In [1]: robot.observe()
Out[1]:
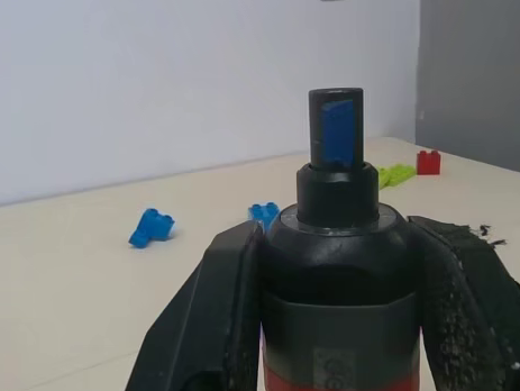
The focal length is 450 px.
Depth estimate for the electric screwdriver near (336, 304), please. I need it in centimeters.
7.9 cm

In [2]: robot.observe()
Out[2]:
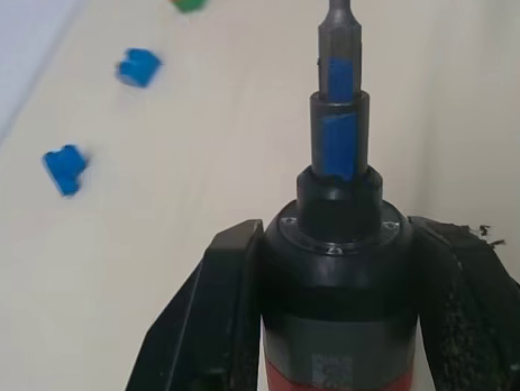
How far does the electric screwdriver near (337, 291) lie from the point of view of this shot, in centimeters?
7.6 cm

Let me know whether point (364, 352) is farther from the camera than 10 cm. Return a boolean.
False

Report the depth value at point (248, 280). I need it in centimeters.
7.8 cm

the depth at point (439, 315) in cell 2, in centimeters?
7.6 cm

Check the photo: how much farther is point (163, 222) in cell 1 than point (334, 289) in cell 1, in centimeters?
37.6 cm

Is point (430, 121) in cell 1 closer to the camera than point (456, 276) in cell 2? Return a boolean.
False

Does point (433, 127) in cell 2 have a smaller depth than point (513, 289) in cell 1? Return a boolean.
False

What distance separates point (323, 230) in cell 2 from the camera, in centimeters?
8.1 cm

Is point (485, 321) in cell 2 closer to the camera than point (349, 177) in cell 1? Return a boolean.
True

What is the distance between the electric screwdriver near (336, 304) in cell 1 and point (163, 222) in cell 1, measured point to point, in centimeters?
39.2 cm

